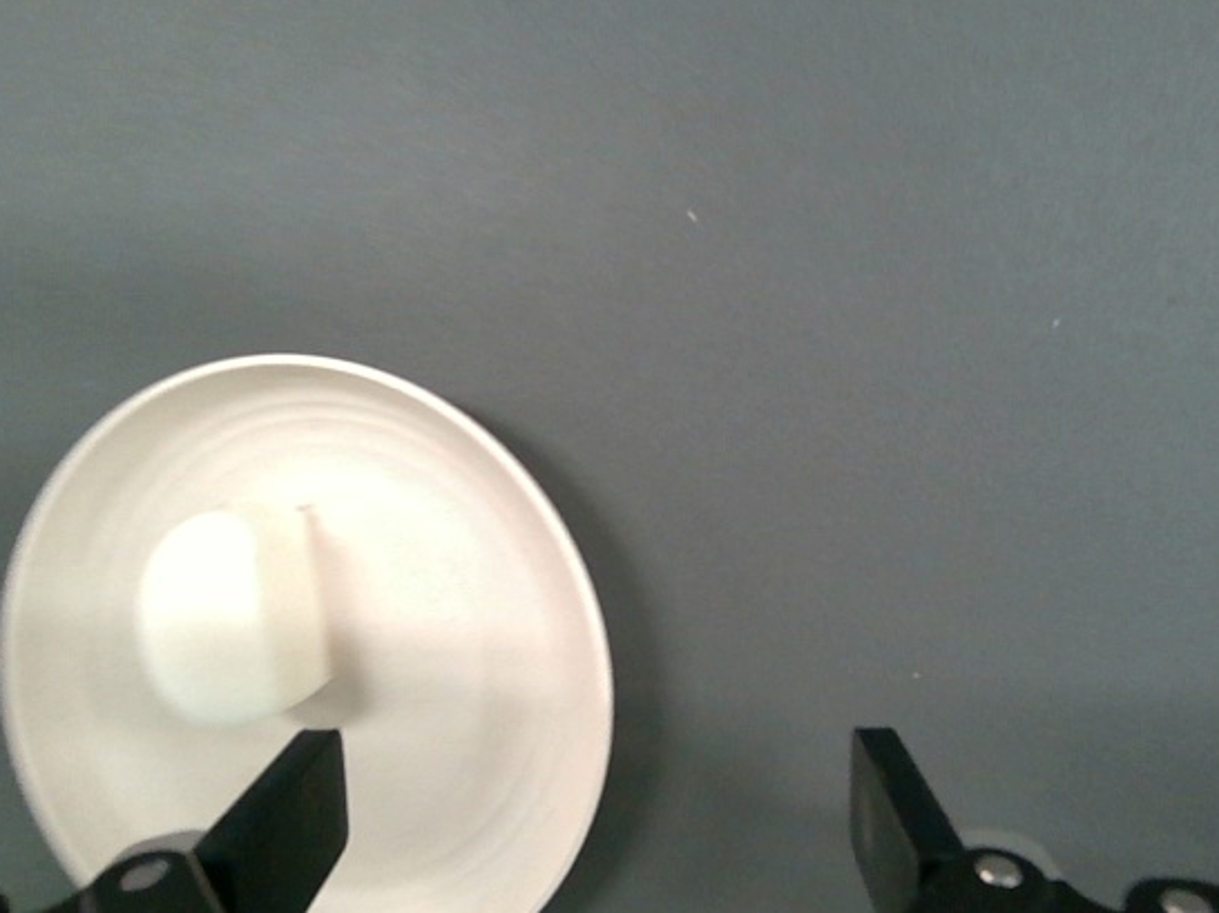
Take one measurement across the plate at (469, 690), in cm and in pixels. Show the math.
Real span ≈ 19.6 cm
Edges: (26, 526), (596, 805)
Apparent span = √((596 - 26)² + (805 - 526)²) = 635 px
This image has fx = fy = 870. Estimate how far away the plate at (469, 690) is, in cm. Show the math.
Depth = focal length × real span / apparent span = 870 × 19.6 / 635 = 26.9 cm
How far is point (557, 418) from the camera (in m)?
0.269
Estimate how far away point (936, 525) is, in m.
0.253
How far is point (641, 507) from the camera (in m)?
0.266
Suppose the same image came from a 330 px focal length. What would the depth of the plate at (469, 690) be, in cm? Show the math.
Depth = focal length × real span / apparent span = 330 × 19.6 / 635 = 10.2 cm
